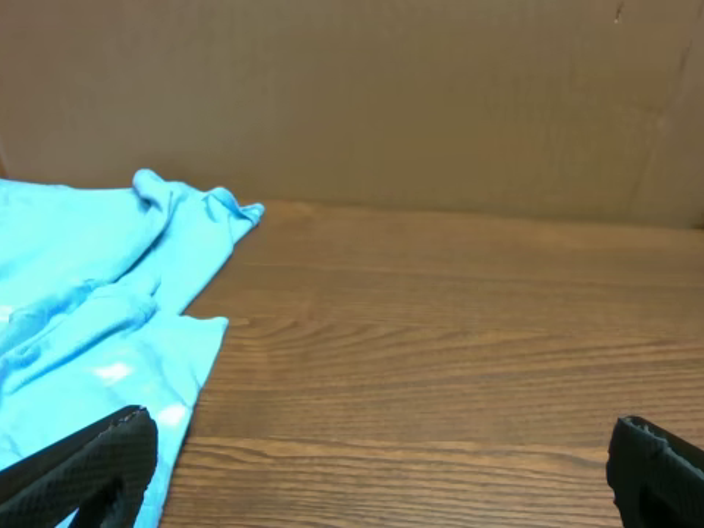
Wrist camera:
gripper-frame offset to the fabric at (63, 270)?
27.8 centimeters left; 11.1 centimeters down; 29.3 centimeters forward
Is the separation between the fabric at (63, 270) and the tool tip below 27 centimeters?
no
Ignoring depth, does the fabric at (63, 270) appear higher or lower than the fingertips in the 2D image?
higher
